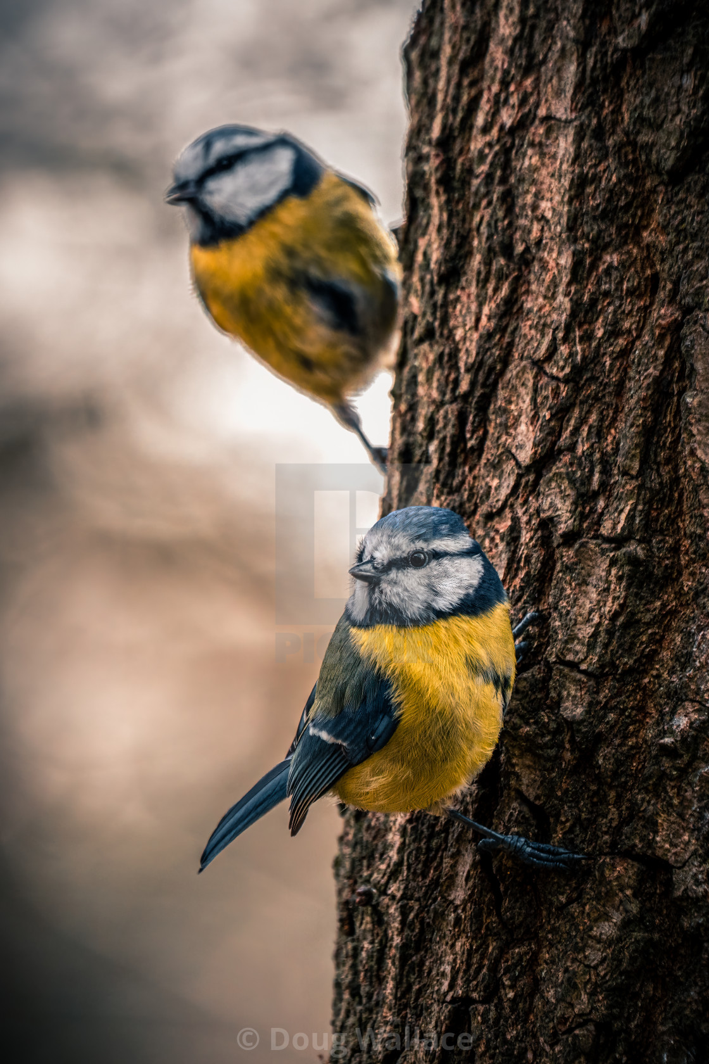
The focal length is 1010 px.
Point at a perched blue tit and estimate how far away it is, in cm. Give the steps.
Location: (404, 688)
Edges: (359, 807), (464, 525)
Apparent size = √((464 − 359)² + (807 − 525)²) = 301 px
Real size ≈ 7.2 cm
Distance = focal length × real size ÷ apparent size = 1010 × 7.2 ÷ 301 = 24.2 cm
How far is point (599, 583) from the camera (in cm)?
24.7
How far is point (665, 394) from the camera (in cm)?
24.6
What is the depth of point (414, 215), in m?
0.326
